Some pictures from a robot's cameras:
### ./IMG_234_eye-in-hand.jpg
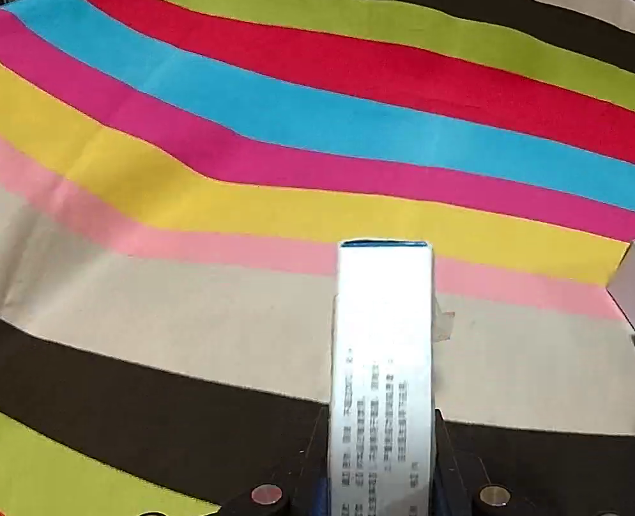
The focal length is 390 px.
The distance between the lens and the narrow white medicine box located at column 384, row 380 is 3.7 inches.
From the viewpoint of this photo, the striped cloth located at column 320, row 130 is 10.4 inches away.
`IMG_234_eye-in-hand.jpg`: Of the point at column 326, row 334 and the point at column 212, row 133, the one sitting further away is the point at column 212, row 133.
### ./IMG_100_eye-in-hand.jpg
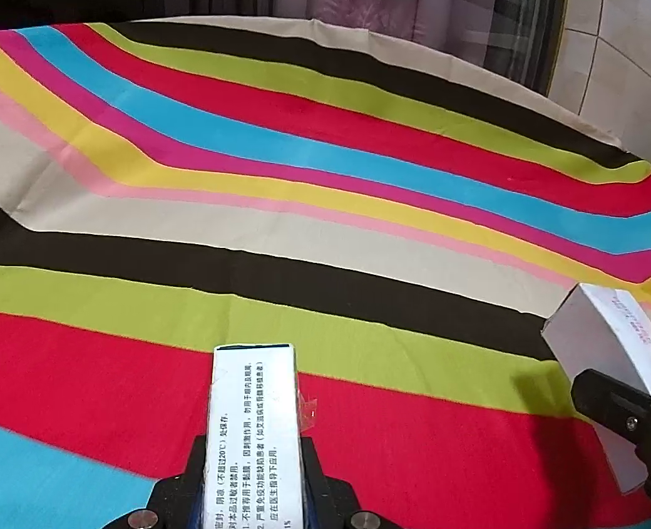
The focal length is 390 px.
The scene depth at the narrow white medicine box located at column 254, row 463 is 3.4 inches.
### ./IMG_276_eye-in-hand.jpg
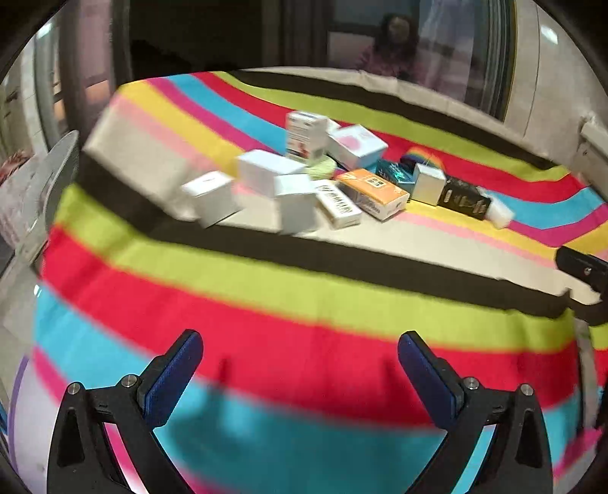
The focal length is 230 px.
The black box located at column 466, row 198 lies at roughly 10.0 inches from the camera.
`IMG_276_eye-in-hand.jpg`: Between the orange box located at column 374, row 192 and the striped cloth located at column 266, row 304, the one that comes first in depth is the striped cloth.
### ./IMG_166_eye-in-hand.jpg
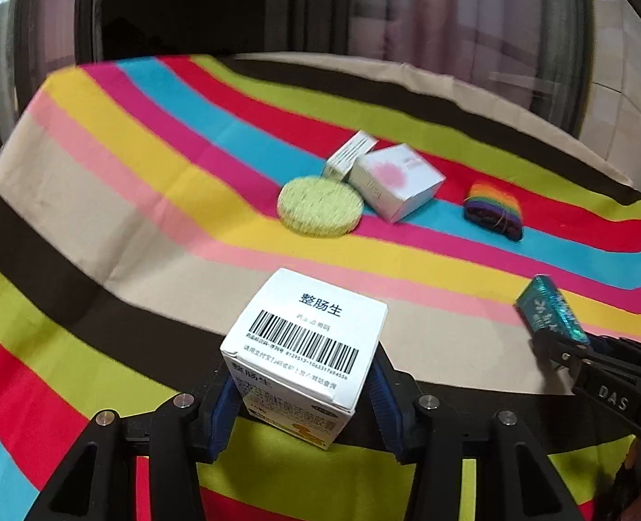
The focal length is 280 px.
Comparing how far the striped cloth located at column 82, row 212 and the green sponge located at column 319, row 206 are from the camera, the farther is the green sponge.
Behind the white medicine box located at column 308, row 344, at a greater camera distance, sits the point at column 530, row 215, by 8.5 inches.
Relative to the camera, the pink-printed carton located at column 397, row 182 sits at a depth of 9.9 inches.
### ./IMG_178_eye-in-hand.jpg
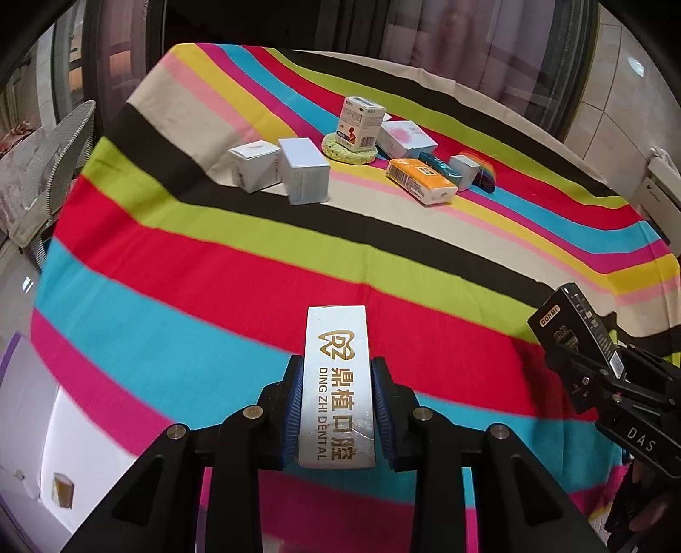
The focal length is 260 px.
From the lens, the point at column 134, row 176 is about 7.1 inches away.
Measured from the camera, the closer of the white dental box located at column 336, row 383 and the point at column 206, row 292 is the white dental box located at column 336, row 383.
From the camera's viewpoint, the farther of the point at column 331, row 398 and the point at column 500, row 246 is the point at column 500, row 246.
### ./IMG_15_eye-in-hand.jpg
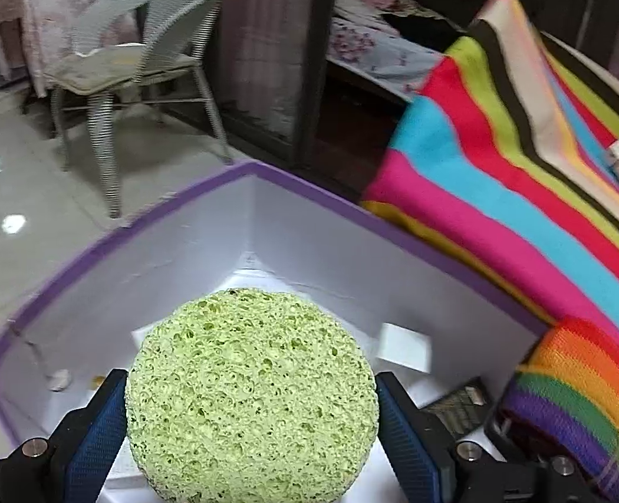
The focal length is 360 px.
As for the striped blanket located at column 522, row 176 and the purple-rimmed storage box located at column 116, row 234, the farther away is the striped blanket.
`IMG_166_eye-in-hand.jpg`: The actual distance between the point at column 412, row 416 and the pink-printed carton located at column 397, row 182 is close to 8.7 inches.
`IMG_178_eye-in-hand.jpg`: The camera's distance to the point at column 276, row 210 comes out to 8.9 inches.
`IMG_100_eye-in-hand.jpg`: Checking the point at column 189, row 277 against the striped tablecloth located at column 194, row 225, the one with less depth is the point at column 189, row 277.
